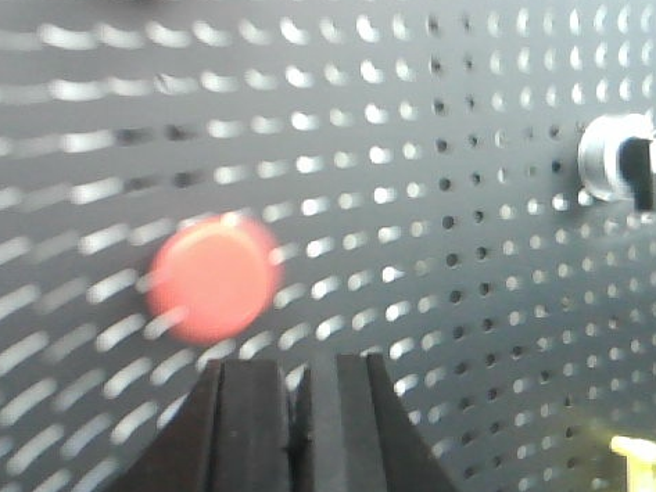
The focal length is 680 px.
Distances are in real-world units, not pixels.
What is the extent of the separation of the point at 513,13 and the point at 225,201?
0.157 m

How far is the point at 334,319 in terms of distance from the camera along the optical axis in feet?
0.893

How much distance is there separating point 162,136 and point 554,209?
0.623ft

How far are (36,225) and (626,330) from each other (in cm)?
29.2

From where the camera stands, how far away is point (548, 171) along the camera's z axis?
32.1 centimetres

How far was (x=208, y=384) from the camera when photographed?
10.3cm

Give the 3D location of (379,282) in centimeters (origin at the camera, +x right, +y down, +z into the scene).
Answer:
(2.1, 1.5, 28.1)

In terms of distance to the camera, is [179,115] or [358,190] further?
[358,190]

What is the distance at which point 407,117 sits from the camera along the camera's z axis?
280mm

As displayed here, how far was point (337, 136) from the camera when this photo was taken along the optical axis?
262 millimetres

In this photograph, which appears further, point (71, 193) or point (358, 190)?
point (358, 190)

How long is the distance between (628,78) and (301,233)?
0.195 m

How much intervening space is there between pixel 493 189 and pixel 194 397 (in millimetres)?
231

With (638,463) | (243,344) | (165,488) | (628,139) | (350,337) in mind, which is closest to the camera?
(165,488)

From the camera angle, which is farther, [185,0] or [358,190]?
[358,190]

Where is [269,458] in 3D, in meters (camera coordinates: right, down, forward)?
(-0.007, 0.027, 0.087)

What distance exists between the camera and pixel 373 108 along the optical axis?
0.270 meters

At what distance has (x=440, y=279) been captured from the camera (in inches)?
11.70

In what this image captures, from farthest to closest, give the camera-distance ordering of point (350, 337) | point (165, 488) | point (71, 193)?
point (350, 337)
point (71, 193)
point (165, 488)

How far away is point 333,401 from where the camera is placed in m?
0.097

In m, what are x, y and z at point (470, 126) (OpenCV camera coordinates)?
(0.061, -0.051, 0.295)

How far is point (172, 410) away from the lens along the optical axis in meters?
0.242

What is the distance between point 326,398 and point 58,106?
0.512ft
